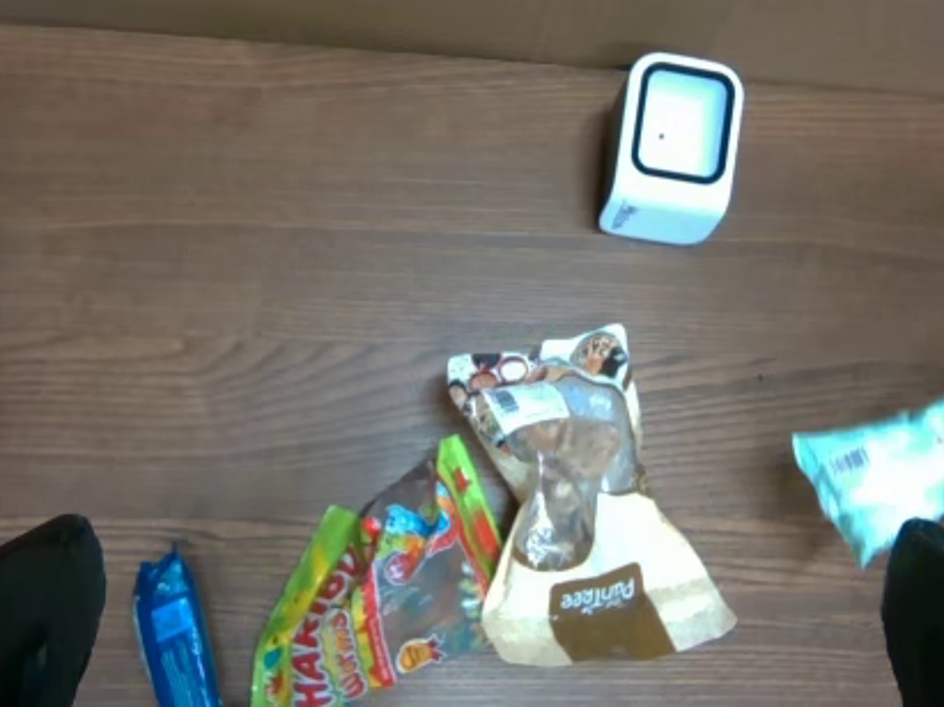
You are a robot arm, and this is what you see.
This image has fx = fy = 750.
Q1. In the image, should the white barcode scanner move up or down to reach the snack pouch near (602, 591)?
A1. down

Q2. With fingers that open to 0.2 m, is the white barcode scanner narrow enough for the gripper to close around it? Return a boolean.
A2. True

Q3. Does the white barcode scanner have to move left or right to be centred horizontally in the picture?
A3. left

